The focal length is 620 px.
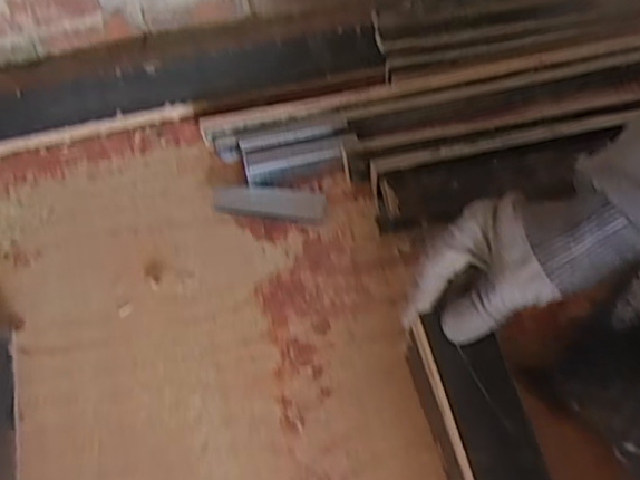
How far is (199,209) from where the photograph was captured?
1.865 feet

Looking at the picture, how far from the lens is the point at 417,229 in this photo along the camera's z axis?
53.8cm

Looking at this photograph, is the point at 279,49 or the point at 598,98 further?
the point at 279,49

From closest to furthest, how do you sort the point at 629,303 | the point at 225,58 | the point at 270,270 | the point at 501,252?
the point at 501,252 → the point at 629,303 → the point at 270,270 → the point at 225,58

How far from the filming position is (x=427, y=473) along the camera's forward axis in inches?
17.26

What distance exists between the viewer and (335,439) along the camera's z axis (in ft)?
1.495

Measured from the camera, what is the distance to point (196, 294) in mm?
522

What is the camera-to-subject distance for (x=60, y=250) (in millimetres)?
552

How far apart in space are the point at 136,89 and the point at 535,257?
0.438m

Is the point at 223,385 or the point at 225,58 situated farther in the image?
the point at 225,58

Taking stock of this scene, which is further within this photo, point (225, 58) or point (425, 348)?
point (225, 58)

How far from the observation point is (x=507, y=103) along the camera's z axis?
0.596 metres

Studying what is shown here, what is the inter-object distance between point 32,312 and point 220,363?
168mm

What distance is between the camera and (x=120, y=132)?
628mm

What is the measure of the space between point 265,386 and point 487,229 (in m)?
0.206

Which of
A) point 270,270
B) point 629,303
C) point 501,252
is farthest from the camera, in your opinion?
point 270,270

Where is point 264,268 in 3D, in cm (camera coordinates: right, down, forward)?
(-4.8, 2.5, 53.8)

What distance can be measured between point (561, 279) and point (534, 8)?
38.1cm

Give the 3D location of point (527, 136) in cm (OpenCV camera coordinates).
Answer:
(18.3, -9.1, 54.8)

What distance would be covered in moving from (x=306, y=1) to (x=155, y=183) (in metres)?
0.304

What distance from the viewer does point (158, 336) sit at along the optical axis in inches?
19.78

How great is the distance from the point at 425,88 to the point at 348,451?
34.3 centimetres

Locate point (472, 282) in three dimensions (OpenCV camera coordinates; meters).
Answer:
(0.107, 0.030, 0.436)
